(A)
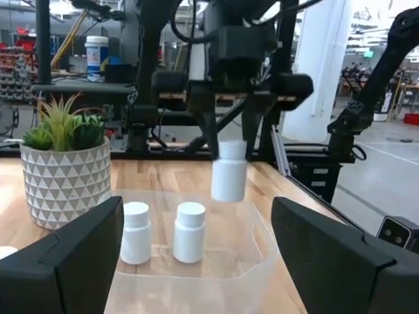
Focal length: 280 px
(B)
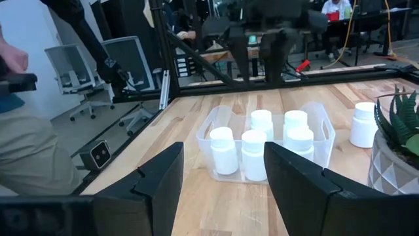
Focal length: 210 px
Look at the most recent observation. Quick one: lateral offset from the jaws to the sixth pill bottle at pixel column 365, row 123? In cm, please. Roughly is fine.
25 cm right.
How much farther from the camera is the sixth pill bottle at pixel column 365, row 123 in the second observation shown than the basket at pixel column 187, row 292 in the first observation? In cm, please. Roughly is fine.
9 cm.
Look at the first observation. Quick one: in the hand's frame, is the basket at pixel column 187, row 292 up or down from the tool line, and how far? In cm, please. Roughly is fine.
15 cm down.
